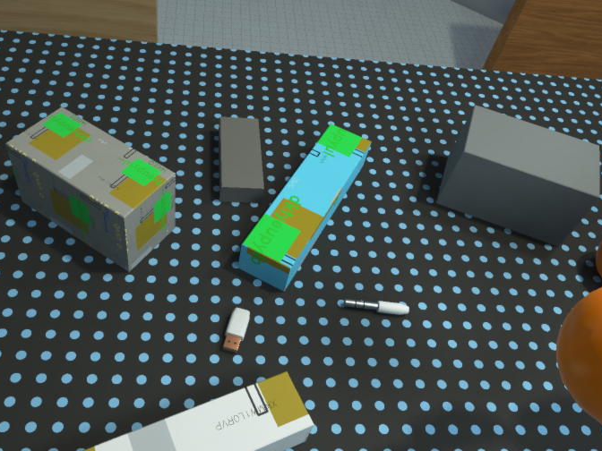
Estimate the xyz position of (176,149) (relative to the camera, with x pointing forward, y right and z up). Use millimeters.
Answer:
(605, -131, 80)

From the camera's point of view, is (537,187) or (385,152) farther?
(385,152)

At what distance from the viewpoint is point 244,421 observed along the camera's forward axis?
400 millimetres

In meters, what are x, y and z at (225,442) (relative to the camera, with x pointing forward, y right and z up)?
(0.389, -0.051, -0.146)

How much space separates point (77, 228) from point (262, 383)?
0.712ft

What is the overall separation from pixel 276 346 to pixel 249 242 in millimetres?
90

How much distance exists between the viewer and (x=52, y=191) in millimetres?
480

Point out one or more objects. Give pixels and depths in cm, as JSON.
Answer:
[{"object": "plug", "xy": [379, 306], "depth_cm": 51.3}, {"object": "box", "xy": [94, 186], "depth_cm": 45.7}]

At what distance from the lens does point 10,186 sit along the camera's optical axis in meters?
0.536

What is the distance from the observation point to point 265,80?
0.705m

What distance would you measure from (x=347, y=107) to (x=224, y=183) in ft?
0.710

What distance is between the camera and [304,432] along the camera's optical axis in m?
0.413

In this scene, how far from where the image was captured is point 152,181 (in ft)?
1.548

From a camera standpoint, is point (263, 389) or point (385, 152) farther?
point (385, 152)

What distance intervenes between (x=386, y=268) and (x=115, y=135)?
0.311 meters

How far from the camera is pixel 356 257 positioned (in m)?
0.555

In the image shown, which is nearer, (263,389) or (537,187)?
(263,389)

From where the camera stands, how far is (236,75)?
2.304 ft
